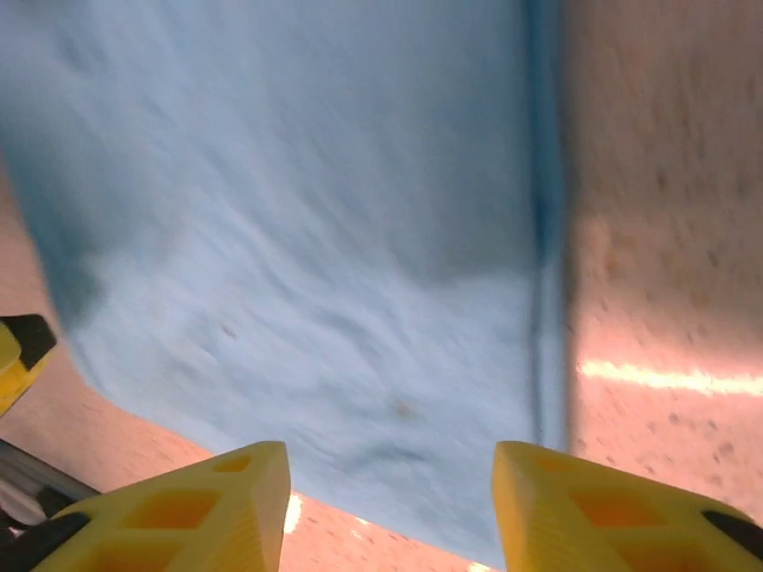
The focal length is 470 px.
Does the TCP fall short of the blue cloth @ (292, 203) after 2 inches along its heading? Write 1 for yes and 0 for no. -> 1
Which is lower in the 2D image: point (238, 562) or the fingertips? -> Point (238, 562).
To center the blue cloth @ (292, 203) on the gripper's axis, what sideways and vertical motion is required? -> Left: 1.3 inches and up: 1.1 inches.
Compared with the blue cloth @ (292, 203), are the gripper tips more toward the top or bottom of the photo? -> Bottom.
